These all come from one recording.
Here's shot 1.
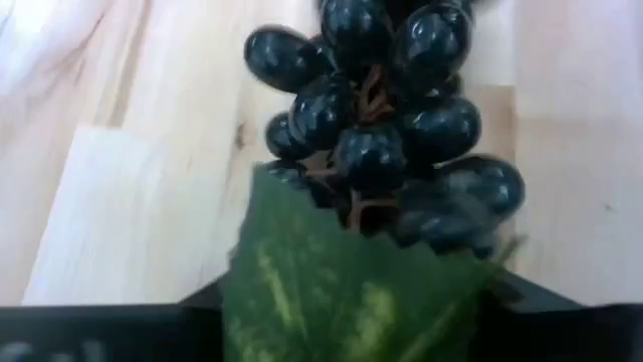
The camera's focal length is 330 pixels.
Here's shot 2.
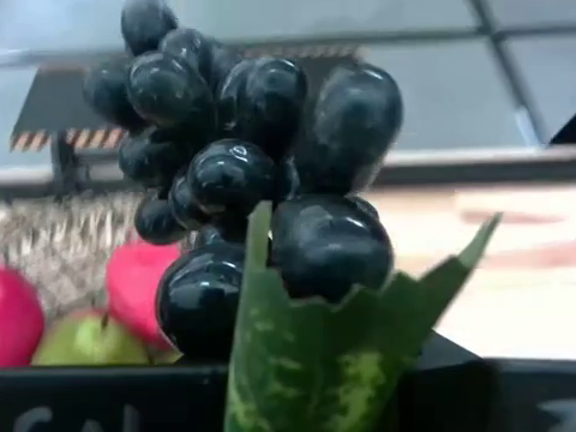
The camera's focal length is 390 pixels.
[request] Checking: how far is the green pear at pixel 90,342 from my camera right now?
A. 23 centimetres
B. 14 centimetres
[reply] A
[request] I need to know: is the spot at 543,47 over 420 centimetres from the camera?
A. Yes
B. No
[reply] B
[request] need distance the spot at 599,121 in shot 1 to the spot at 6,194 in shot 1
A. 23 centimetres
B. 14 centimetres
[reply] A
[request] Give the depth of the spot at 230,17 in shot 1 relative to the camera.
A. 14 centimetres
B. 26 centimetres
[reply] A
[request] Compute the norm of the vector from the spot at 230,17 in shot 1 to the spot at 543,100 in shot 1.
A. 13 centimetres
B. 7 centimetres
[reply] A
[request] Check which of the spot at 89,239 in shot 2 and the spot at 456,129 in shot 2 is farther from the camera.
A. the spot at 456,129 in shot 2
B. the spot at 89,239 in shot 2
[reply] A
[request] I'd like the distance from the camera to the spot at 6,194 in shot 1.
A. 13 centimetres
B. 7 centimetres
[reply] A
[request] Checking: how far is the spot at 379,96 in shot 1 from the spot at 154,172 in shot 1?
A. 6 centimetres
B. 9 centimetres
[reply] B
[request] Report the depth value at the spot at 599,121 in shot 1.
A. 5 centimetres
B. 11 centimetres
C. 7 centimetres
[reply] B
